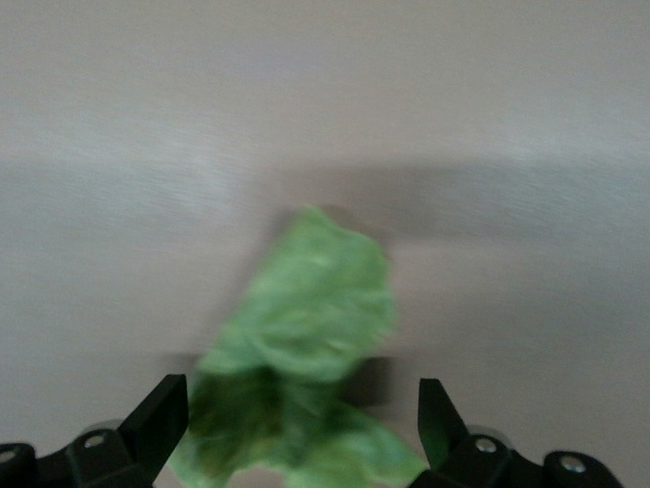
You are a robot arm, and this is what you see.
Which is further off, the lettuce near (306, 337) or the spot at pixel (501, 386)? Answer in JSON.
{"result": "spot at pixel (501, 386)"}

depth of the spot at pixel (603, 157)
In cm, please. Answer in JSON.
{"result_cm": 15.2}

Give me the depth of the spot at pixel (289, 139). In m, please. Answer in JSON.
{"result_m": 0.151}

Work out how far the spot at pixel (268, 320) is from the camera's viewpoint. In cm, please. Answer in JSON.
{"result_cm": 14.1}

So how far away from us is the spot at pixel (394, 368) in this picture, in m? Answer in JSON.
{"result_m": 0.164}

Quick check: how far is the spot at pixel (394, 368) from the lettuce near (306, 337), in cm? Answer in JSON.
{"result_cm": 4.6}

